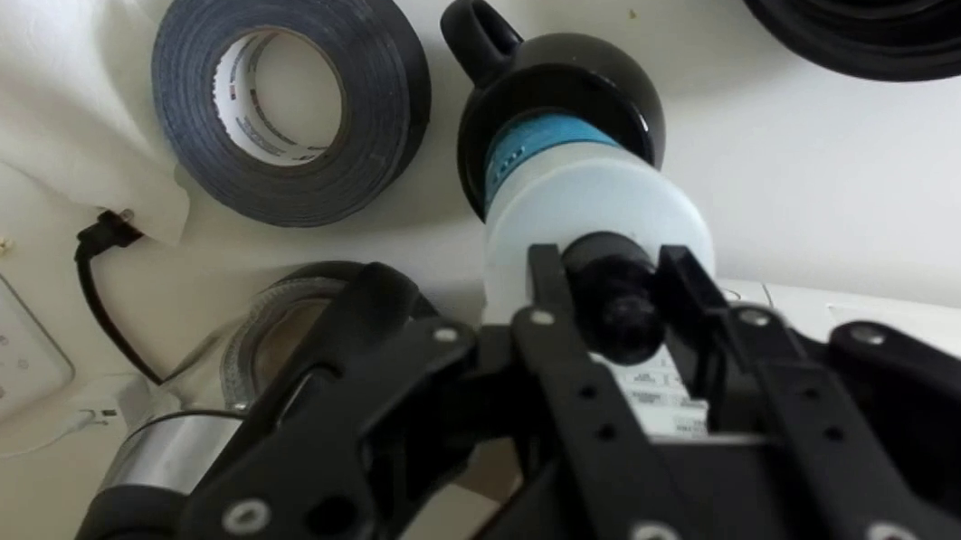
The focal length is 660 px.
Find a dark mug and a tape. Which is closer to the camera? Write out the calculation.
Dark mug: pixel (556, 72), depth ≈ 28.6 cm
Tape: pixel (290, 181), depth ≈ 38.9 cm
Comparison: 28.6 < 38.9
Closer to the camera: dark mug
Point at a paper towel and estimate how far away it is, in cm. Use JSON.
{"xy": [29, 34], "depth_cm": 40.6}
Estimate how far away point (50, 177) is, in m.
0.465
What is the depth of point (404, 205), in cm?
43.4
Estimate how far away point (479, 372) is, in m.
0.118
